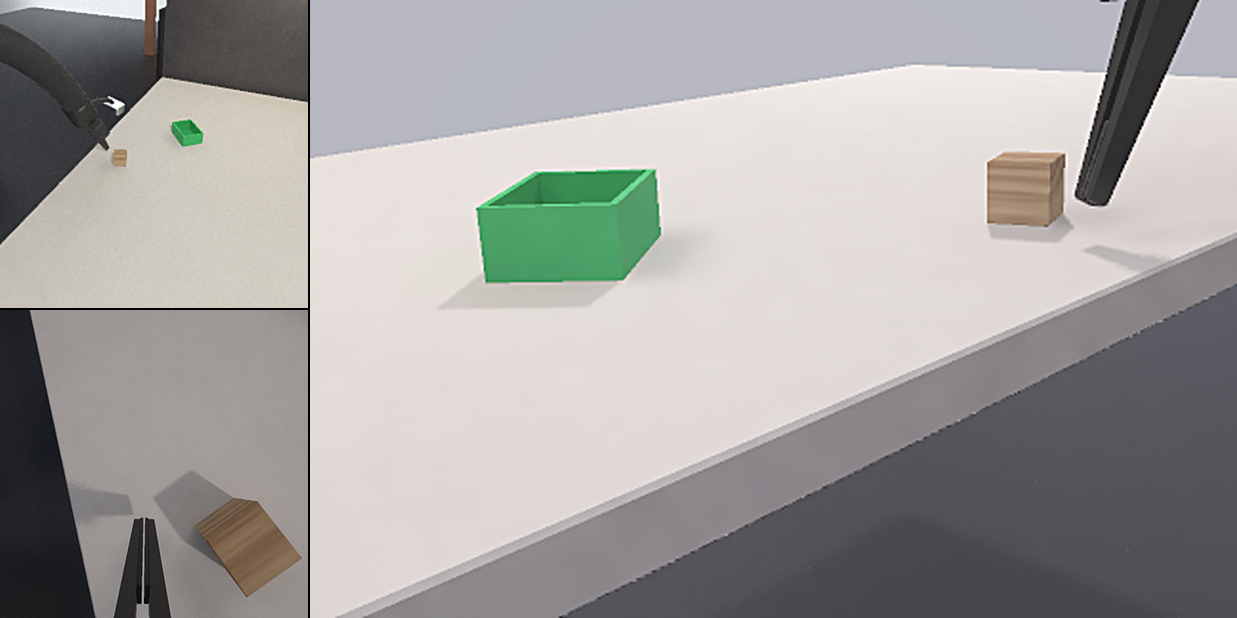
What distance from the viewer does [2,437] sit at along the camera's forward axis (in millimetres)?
801

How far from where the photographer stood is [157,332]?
0.16 m

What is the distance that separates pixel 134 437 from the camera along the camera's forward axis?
0.15m

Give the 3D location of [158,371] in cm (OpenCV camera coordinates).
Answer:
(0.3, -7.7, 15.4)

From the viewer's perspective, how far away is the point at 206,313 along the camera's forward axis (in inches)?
6.22

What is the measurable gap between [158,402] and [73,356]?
0.285ft

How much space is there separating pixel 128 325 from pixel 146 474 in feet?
0.43

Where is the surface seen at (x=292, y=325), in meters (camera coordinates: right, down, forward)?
(0.110, -0.111, 0.153)

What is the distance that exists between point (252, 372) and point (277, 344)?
3.0cm

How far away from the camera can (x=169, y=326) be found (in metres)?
0.16

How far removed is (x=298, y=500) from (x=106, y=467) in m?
0.14

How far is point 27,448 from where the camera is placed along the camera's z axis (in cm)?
78.9

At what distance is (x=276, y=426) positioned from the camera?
14.4 centimetres

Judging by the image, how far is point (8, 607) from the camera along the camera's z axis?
27.98 inches

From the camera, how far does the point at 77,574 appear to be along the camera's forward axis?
0.71 metres

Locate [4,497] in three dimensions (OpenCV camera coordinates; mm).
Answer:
(-639, 144, 766)

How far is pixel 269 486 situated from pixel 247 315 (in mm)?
140
